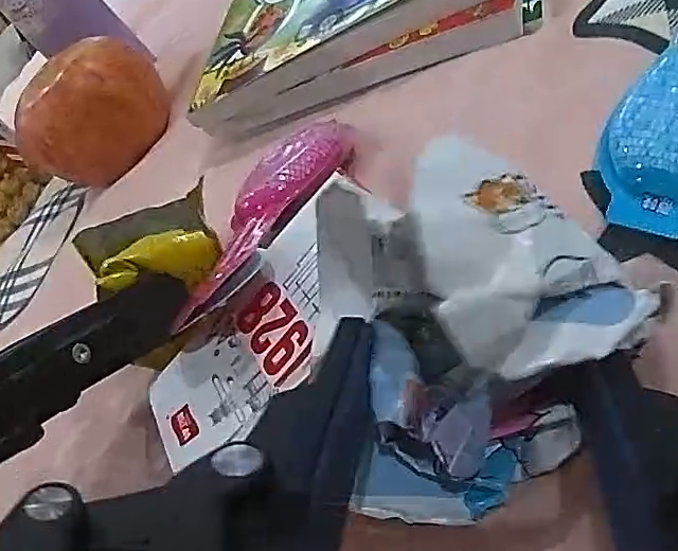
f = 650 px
Question: what depth is the flat white packet at pixel x=246, y=343 at
Give it in millimeters. Format: JSON
Answer: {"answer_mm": 163}

Question: Estimate the true distance between the yellow wrapper at pixel x=156, y=259 and the flat white packet at pixel x=246, y=343. Give it in millimeters. Format: JSON
Answer: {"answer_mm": 41}

Question: closer to camera: the spot at x=306, y=160 or the spot at x=207, y=208? Format: JSON
Answer: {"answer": "spot at x=306, y=160"}

Question: Is the separation between the yellow wrapper at pixel x=156, y=259 and the camera under 290mm? Format: JSON
Answer: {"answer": true}

Question: Depth reading at the spot at x=665, y=464, in millimeters? Format: JSON
Answer: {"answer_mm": 75}

Question: camera to the spot at x=331, y=297 distance pls
Give it in millimeters. Format: JSON
Answer: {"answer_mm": 124}

Question: Estimate the distance from the camera to the spot at x=375, y=547. Give it in millimeters. Format: JSON
Answer: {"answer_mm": 140}

Question: In the actual world, the spot at x=478, y=139 is how far from the spot at x=665, y=464, in millimeters? Format: JSON
Answer: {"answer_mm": 128}

